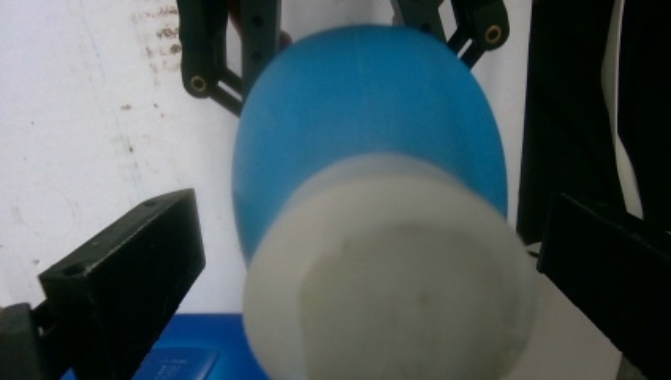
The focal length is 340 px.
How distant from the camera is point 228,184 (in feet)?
0.881

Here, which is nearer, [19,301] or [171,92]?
[171,92]

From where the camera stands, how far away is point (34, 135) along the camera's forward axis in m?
0.268

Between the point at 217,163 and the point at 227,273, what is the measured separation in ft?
0.315

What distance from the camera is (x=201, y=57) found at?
110 millimetres

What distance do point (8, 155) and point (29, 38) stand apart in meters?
0.096

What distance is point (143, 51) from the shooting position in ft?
0.799

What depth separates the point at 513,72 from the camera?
0.233 metres

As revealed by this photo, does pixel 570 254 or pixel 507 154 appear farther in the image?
pixel 507 154

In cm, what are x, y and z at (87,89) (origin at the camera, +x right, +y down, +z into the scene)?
(-18.5, -7.5, 25.4)

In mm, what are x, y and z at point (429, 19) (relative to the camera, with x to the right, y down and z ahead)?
(29, -52, 105)

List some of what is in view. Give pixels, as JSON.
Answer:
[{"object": "blue bottle", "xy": [367, 133]}, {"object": "white cap", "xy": [388, 269]}]

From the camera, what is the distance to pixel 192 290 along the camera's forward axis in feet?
0.992

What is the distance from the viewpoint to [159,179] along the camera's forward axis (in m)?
0.273

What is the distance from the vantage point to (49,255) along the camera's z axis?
301mm

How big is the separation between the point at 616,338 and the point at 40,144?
0.360m

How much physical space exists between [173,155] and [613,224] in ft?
0.885

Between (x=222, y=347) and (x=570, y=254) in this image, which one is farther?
(x=222, y=347)
